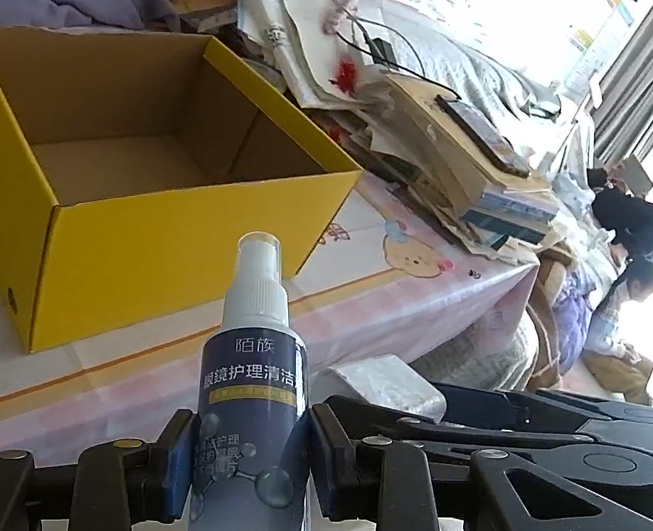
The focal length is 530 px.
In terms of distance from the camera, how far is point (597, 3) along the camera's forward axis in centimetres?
228.0

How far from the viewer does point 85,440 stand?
274 millimetres

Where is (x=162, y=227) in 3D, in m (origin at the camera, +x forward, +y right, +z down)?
(0.273, -0.087, -0.021)

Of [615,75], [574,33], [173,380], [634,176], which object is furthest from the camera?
[615,75]

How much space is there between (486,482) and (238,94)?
16.61 inches

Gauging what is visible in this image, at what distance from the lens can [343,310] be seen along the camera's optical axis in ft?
1.50

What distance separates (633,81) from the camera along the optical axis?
10.348 feet

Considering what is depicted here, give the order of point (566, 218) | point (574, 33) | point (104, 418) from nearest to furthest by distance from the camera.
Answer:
1. point (104, 418)
2. point (566, 218)
3. point (574, 33)

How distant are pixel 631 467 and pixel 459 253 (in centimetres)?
51.7

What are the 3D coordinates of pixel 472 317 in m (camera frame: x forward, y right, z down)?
(0.750, 0.213, 0.073)

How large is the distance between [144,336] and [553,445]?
25.9cm

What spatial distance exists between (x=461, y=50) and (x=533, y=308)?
86.8 centimetres

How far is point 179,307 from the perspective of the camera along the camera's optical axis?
355mm

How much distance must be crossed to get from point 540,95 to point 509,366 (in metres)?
1.77

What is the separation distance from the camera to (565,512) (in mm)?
78

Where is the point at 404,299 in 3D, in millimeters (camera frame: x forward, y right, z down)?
(518, 77, 33)

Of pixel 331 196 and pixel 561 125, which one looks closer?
pixel 331 196

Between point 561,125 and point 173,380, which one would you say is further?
point 561,125

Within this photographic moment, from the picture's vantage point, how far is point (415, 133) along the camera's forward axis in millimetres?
697

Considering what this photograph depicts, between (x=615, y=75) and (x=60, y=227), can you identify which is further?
(x=615, y=75)

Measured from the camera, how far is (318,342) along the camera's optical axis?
414 mm

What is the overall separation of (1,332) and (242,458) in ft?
0.77

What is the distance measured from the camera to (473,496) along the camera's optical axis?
8.8 cm
